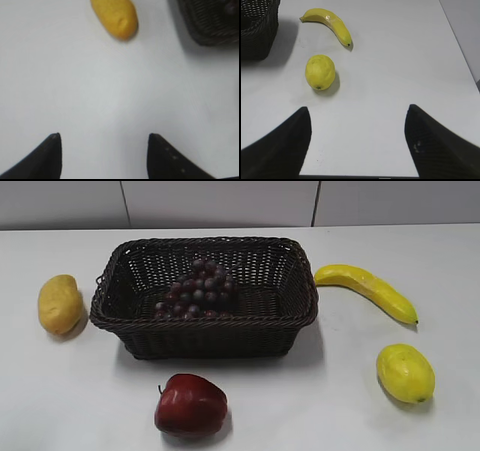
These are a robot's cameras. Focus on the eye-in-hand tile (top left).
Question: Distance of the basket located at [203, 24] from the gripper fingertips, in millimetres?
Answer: 265 mm.

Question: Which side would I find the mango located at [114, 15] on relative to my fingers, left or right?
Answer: Right.

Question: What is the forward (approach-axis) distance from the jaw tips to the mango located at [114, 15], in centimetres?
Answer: 25.4 cm.

